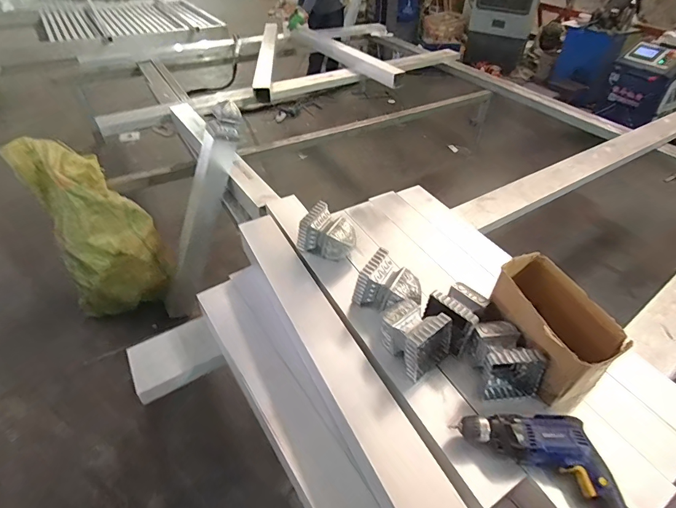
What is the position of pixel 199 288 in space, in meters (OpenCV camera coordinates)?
(-0.596, 0.143, 1.741)

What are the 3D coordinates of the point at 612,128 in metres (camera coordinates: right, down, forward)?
(1.560, -0.714, 2.075)

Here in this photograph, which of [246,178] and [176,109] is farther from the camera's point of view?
[176,109]

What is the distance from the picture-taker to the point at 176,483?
137.1 cm

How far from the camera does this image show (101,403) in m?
1.57

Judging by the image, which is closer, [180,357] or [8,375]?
[180,357]

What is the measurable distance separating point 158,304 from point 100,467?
0.64m

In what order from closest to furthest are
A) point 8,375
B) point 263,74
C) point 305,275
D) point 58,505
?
point 305,275
point 58,505
point 8,375
point 263,74

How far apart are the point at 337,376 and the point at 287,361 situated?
185mm

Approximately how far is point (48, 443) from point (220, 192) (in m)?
1.06

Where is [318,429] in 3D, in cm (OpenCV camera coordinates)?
(-3.6, 35.2, 82.8)

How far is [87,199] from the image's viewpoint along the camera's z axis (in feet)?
4.71

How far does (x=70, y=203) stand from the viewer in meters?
1.43

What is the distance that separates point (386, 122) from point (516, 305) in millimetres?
1917

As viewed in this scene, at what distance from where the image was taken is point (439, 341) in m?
0.83

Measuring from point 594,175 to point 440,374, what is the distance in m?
1.52

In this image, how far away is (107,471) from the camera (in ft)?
4.62

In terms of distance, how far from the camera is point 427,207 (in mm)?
1180

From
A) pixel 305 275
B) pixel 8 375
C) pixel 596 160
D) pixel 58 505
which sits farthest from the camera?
pixel 596 160

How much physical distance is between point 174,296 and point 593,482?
1601 mm

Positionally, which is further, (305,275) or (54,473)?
(54,473)

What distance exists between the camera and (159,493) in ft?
4.43

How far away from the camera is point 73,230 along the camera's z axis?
59.35 inches
